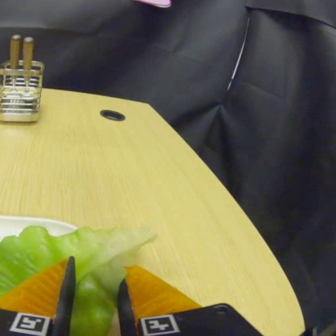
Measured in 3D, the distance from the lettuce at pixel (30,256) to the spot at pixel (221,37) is 914 mm.
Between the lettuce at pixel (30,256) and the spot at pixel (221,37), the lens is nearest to the lettuce at pixel (30,256).
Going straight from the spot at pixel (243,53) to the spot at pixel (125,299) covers 932 mm.
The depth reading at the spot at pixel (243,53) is 719 mm.
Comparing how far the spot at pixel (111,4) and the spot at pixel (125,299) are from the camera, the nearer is the spot at pixel (125,299).
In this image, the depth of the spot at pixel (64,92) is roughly 519 mm.
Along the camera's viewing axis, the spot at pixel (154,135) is 434 mm out.
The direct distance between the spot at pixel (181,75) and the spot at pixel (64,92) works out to 435 mm.
